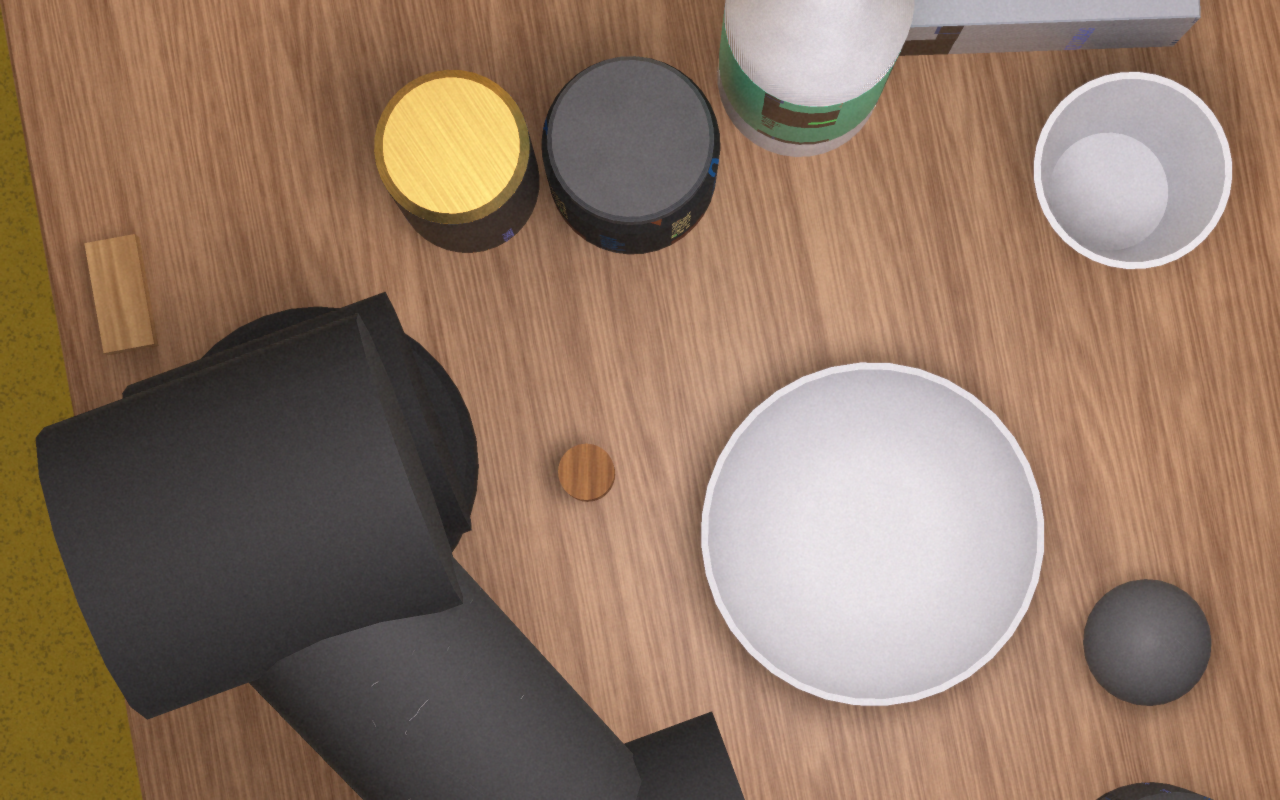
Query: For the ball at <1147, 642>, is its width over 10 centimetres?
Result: no
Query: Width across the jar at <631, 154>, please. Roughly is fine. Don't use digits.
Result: eight centimetres
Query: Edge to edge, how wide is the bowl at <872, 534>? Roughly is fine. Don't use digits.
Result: fifteen centimetres
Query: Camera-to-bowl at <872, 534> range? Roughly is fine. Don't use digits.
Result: one hundred forty-two centimetres
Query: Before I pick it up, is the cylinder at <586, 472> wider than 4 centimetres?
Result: no
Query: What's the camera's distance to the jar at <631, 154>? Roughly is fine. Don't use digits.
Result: one hundred thirty-three centimetres
